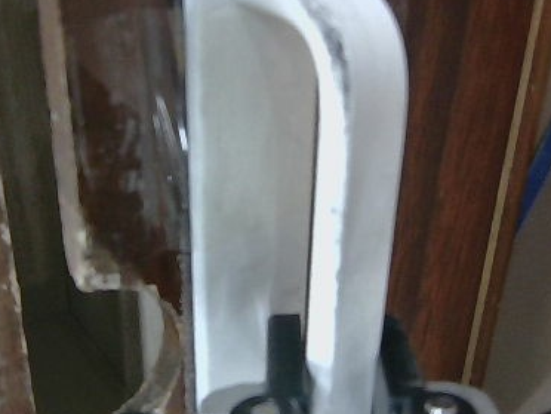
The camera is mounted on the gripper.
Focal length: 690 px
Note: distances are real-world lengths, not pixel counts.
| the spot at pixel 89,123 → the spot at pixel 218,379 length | 6.5 centimeters |
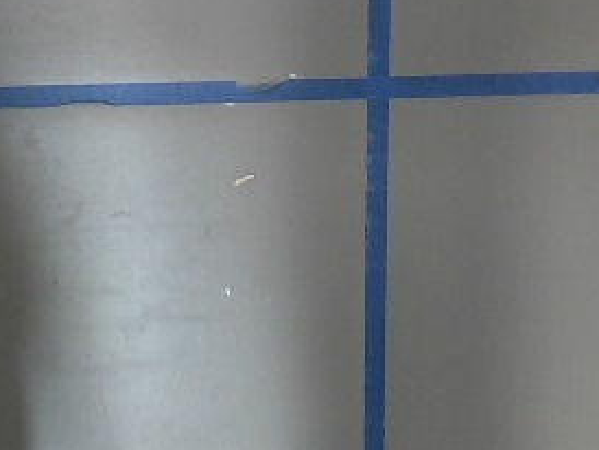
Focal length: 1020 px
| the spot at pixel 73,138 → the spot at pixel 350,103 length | 12.5 centimeters |
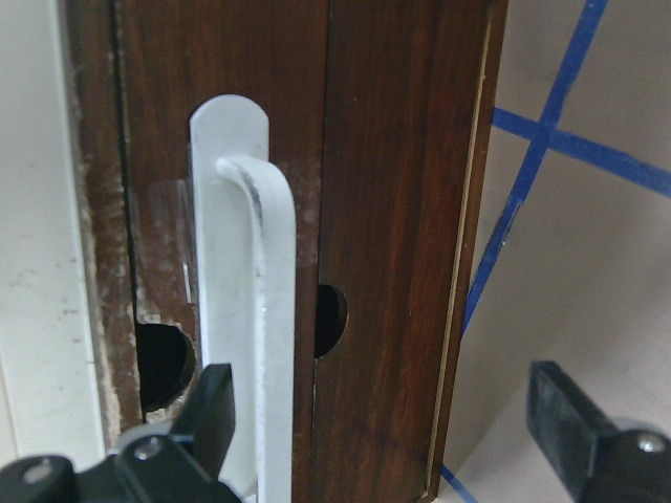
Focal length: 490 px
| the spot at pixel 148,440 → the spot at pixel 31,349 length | 9.1 centimeters |
